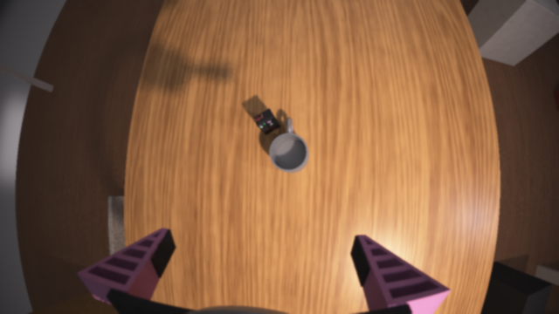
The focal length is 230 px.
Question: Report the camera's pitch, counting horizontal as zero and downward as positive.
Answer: 78 degrees

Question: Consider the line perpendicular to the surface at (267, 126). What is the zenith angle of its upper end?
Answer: 89 degrees

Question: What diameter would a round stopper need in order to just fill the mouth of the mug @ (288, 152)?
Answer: 6.6 cm

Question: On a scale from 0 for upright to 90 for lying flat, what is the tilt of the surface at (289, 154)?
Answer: 90 degrees

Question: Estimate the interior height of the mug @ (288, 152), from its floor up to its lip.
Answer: 5.3 cm

